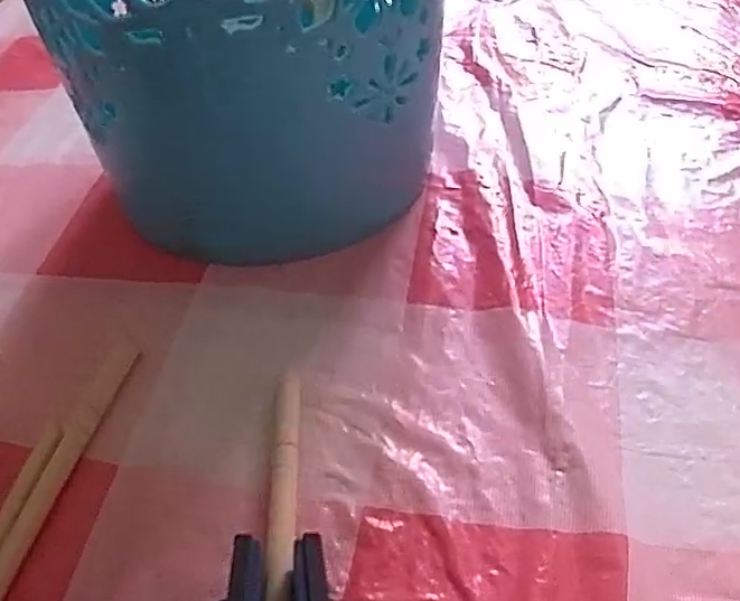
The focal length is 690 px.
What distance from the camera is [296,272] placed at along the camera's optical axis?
0.600 feet

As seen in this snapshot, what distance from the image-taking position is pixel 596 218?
0.193 metres

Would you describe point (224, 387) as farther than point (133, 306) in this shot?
No

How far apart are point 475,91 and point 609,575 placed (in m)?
0.178

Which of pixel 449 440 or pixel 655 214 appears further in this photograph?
pixel 655 214

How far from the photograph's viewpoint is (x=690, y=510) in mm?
129

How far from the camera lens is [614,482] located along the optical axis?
135mm

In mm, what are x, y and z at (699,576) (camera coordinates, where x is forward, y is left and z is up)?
(119, -68, -52)

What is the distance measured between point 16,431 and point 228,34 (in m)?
0.105

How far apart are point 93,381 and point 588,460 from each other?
0.116 metres

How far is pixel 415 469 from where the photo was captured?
14.0 centimetres

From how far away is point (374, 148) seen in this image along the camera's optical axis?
0.172m

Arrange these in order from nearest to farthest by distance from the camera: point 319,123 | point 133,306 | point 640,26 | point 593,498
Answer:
point 593,498 → point 319,123 → point 133,306 → point 640,26

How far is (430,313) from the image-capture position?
0.170 m

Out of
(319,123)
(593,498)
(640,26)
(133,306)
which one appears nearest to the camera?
(593,498)

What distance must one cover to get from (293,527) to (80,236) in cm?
12.2

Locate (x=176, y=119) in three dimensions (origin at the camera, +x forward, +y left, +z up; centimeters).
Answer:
(14.9, 4.3, 4.2)

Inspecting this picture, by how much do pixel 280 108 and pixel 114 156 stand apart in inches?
2.01

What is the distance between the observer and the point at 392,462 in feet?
0.464

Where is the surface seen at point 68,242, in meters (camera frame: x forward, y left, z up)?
(0.198, 0.092, 0.020)

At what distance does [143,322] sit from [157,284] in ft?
0.046

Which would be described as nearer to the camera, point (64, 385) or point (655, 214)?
point (64, 385)

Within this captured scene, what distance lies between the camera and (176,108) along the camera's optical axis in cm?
14.6
